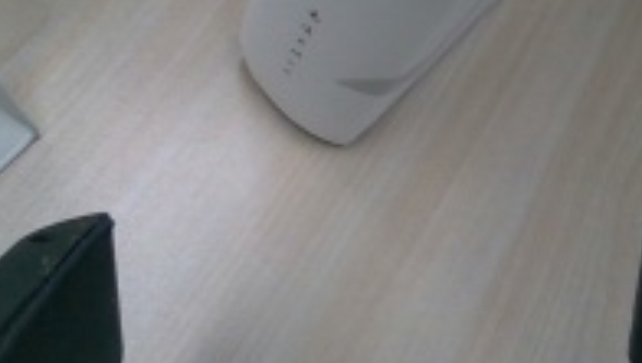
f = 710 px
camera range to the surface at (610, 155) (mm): 189
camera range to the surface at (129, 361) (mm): 142
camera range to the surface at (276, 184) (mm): 166
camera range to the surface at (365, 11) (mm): 130
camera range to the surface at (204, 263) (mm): 154
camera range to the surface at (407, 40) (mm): 135
